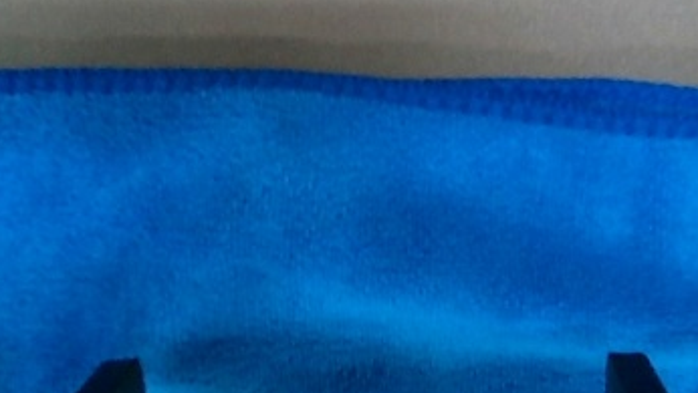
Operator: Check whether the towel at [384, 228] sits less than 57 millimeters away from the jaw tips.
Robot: yes
